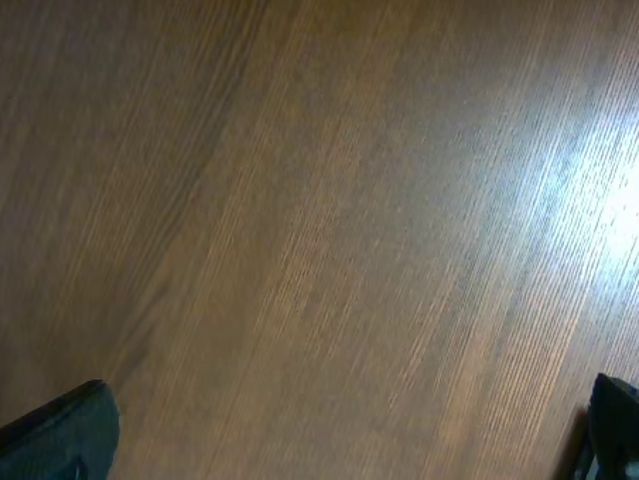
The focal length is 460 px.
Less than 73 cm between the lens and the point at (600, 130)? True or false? true
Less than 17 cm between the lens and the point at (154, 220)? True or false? false
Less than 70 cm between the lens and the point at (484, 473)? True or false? true
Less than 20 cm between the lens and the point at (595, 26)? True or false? false
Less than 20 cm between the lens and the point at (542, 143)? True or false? false
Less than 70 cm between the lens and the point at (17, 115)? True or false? true
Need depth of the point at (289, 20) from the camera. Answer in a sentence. From the viewpoint of this photo, the point at (289, 20) is 33.1 cm away.
